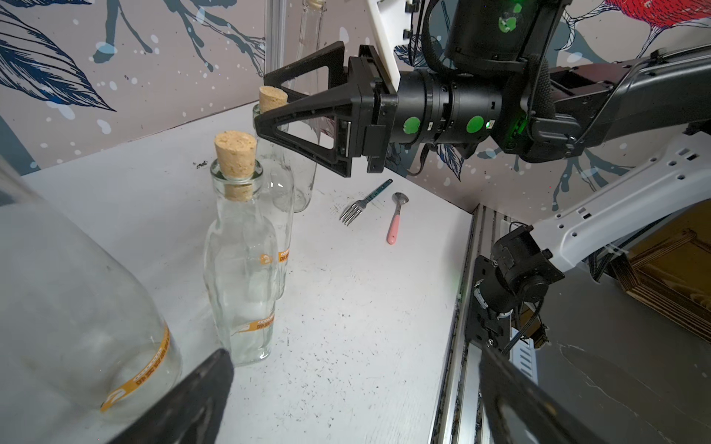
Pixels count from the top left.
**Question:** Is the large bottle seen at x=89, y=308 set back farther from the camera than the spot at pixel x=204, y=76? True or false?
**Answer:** false

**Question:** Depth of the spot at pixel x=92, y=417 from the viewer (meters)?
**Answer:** 0.245 m

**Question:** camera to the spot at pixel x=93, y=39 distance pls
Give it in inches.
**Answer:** 16.9 in

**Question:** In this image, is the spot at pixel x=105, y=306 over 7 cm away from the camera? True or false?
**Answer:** true

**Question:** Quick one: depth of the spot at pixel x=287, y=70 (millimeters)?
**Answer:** 220 mm

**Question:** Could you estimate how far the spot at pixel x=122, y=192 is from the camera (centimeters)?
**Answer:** 42.6 cm

